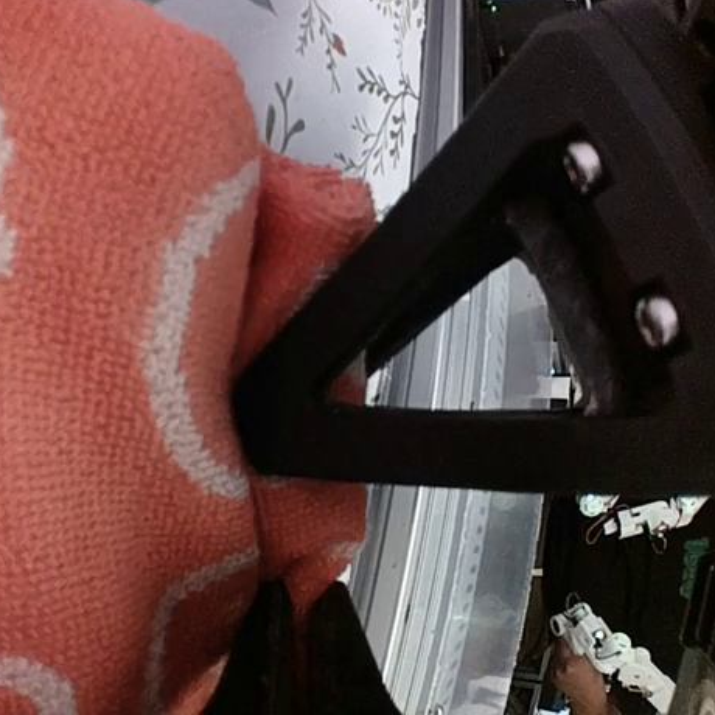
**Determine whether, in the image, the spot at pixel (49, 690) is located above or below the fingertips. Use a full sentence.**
The spot at pixel (49, 690) appears below the fingertips in the image.

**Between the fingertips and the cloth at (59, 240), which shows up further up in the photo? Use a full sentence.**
In the photo, the cloth at (59, 240) appears further up.

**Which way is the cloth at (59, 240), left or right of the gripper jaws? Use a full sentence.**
To reach the cloth at (59, 240), the hand has to go left.

